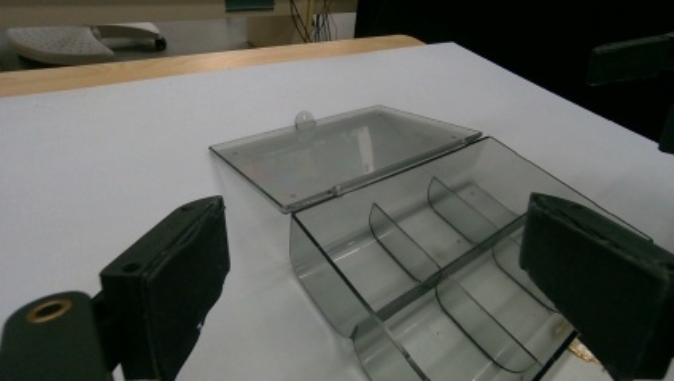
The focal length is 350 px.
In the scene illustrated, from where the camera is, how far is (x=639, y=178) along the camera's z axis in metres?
0.347

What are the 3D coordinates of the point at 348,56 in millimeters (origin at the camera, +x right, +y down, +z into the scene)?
(16, -184, 470)

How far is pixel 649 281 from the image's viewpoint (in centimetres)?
5.5

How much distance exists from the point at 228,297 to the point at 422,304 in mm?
109

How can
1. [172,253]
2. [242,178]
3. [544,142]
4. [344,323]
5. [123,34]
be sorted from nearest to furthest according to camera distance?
1. [172,253]
2. [344,323]
3. [242,178]
4. [544,142]
5. [123,34]

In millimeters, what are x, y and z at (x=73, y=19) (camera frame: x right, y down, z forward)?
(-843, -548, 1095)

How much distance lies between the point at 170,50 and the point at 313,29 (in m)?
0.765

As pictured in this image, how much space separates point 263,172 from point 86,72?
272mm

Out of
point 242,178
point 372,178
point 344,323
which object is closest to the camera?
point 344,323

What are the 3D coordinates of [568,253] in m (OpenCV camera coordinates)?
(0.048, 0.013, 0.071)

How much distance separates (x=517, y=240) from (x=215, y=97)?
293mm

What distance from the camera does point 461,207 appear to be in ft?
0.793

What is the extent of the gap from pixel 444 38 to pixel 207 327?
3.863 ft

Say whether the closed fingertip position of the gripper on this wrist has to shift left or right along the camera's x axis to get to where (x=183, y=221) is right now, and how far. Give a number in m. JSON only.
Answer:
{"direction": "left", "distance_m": 0.043}

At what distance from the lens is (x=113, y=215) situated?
0.214m

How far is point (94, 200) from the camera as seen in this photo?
0.220 m

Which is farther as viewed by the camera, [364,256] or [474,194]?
[474,194]

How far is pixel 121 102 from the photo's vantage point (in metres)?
0.305

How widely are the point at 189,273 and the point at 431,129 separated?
300 millimetres

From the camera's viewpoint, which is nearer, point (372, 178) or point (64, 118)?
point (372, 178)

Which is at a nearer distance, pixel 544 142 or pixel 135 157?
pixel 135 157

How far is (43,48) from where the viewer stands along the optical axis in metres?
1.353

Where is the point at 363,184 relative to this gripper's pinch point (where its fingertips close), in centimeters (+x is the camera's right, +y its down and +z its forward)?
(0.6, -1.1, 9.0)

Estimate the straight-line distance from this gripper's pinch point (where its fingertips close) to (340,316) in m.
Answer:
0.078

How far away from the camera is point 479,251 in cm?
21.5

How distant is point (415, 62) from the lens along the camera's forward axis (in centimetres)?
49.1

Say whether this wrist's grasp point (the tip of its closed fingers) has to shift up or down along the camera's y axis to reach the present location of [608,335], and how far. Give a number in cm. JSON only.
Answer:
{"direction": "down", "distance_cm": 1.9}
